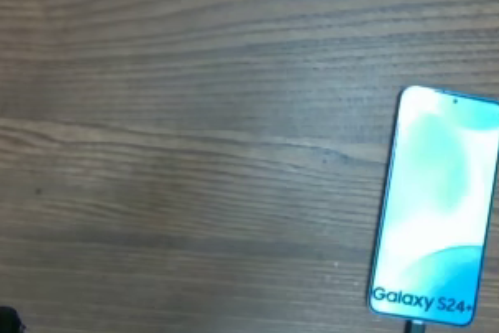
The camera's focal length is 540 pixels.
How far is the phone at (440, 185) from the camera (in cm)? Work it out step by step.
Real size ≈ 15.7 cm
Edge pixels: (419, 319), (455, 92)
Apparent size = √((455 − 419)² + (319 − 92)²) = 230 px
Depth = focal length × real size / apparent size = 540 × 15.7 / 230 = 36.9 cm
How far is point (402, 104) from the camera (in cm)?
36.9
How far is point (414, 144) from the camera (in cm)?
36.9
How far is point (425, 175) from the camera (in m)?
0.369
